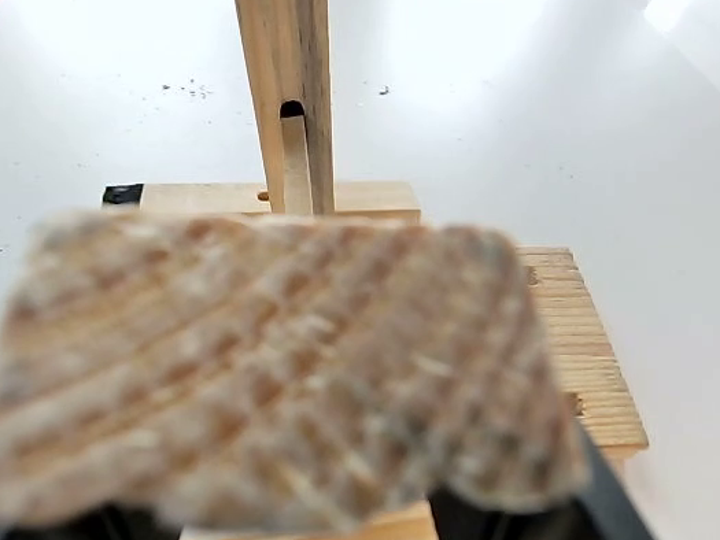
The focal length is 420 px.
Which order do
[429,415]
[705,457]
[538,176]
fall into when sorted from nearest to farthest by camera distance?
[429,415]
[705,457]
[538,176]

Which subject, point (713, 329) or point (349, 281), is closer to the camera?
point (349, 281)

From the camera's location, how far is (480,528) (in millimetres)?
66

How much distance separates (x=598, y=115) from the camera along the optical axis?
17.40 inches

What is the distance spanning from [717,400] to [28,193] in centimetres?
51.8

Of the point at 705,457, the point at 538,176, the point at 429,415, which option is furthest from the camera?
the point at 538,176

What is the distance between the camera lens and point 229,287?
63mm

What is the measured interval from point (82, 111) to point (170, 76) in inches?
3.57

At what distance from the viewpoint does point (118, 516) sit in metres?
0.058

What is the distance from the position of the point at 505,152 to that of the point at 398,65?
15.4 cm

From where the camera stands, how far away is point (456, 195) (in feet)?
1.198

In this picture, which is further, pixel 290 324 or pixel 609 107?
pixel 609 107

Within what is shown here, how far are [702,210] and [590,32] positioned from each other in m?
0.269

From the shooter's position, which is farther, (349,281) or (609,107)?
(609,107)

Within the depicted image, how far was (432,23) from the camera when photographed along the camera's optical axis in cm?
50.2

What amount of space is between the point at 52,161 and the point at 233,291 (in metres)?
0.370

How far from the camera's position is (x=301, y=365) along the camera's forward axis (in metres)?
0.060

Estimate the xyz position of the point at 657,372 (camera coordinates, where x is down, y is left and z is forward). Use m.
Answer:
(0.069, -0.199, 0.302)

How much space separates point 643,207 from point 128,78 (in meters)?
0.488

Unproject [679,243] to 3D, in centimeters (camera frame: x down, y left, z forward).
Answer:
(-2.2, -25.6, 36.5)

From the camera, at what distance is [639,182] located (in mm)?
397

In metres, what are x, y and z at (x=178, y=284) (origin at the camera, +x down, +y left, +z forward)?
(0.002, 0.028, 0.063)

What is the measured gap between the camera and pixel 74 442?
5.1 cm
